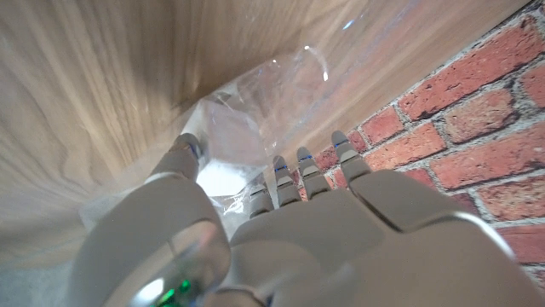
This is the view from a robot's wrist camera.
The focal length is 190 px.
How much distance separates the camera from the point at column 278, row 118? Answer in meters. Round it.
0.26 meters
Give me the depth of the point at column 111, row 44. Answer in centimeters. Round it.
10 centimeters
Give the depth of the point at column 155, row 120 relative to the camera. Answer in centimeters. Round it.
16 centimeters
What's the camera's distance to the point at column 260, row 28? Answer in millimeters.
126 millimeters
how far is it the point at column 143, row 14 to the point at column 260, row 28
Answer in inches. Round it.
3 inches
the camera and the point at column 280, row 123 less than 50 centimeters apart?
yes
